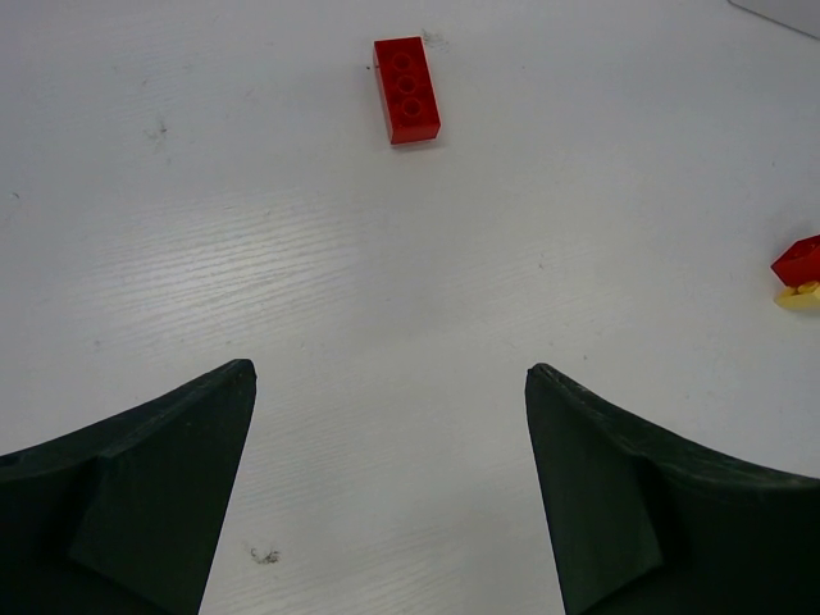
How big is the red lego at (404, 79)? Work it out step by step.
True size ≈ 6.6 cm
Edge pixels: (396, 40), (417, 141)
Apparent size = √((417 - 396)² + (141 - 40)²) = 103 px
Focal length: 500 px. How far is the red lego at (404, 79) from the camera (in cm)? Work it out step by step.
Depth = focal length × true size / apparent size = 500 × 6.6 / 103 = 32.0 cm
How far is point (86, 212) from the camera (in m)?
0.306
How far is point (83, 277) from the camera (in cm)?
30.1
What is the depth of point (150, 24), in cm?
32.7
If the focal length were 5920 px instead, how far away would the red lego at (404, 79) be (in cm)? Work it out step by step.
Depth = focal length × true size / apparent size = 5920 × 6.6 / 103 = 379.3 cm
